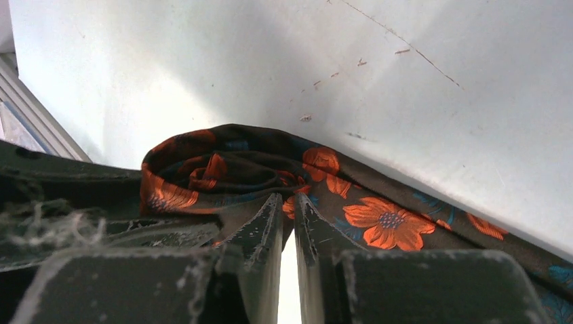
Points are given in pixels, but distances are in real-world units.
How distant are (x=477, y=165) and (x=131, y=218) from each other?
15.7 centimetres

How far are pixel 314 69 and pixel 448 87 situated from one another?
2.59 inches

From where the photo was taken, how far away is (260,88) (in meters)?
0.181

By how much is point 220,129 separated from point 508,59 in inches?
5.27

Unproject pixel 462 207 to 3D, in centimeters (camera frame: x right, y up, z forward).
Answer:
(8.7, -2.2, 14.3)

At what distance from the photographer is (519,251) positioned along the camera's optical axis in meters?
0.129

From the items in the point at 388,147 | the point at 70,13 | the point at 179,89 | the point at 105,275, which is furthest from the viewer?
the point at 70,13

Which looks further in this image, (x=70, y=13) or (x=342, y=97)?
(x=70, y=13)

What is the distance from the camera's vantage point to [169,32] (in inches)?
8.08

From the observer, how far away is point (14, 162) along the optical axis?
11.9cm

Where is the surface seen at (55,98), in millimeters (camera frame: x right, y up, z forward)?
(-274, 75, 345)

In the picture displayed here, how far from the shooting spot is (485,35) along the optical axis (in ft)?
0.372

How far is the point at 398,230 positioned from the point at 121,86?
0.842ft

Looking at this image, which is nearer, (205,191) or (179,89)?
(205,191)

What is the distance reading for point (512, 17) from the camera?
107 mm

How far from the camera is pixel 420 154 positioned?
14.4cm

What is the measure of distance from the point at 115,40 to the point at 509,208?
0.295m

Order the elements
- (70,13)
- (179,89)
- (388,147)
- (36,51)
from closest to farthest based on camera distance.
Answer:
(388,147) < (179,89) < (70,13) < (36,51)

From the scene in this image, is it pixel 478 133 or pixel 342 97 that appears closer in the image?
pixel 478 133

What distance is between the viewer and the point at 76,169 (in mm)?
132

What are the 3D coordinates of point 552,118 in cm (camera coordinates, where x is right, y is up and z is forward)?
(10.4, 1.7, 11.2)

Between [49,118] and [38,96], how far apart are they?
2.8 cm

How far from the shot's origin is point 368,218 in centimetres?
15.5
